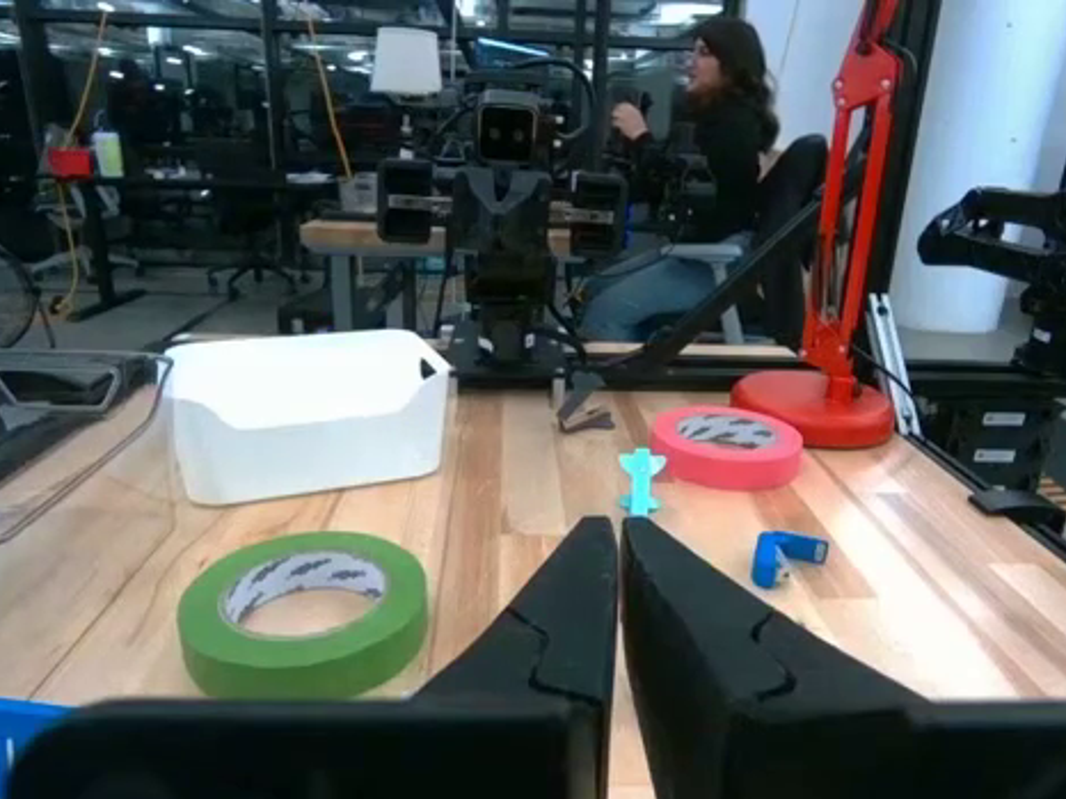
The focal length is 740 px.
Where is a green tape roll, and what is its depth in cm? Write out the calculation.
Pixel: (243, 665)
Edge pixels: (179, 615), (424, 615)
Size in pixels = 424 - 179 = 245 px
Physical size ≈ 11.5 cm
Depth = focal length * physical size / size in pixels = 740 * 11.5 / 245 = 34.7 cm
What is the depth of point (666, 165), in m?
2.071
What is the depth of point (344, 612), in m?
0.396
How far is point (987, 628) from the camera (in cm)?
40.3
